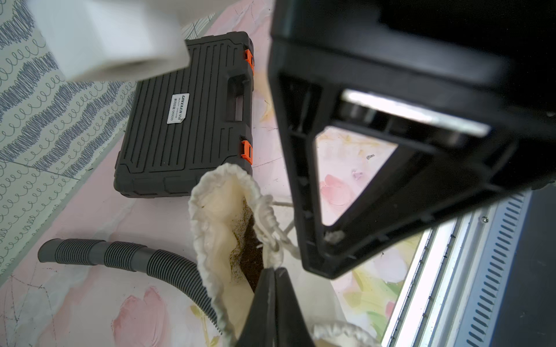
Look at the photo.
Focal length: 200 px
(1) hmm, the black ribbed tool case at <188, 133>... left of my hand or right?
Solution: left
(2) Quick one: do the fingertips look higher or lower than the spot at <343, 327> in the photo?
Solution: higher
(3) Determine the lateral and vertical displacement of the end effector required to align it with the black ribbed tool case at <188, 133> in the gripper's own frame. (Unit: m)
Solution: 0.175 to the left, 0.030 down
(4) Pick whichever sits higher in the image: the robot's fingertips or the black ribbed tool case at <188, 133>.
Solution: the black ribbed tool case at <188, 133>
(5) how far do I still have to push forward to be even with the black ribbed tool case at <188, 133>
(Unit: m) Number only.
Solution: 0.324
